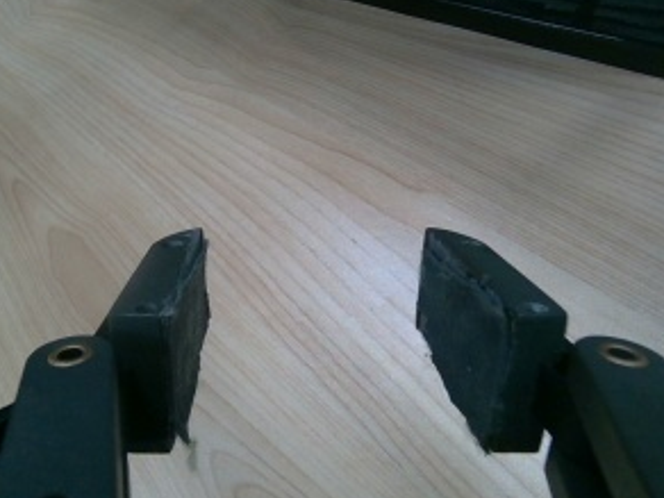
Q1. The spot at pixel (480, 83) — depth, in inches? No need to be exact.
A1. 9 inches

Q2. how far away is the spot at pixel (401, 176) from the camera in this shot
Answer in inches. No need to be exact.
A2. 8 inches

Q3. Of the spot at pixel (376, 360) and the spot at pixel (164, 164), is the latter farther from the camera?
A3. yes

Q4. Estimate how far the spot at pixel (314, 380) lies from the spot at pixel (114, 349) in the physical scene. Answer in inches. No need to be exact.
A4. 5 inches

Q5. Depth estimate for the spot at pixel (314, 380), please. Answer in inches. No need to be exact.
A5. 7 inches

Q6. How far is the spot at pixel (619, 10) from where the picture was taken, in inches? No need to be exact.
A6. 8 inches

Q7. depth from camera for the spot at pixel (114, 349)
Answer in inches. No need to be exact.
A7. 3 inches

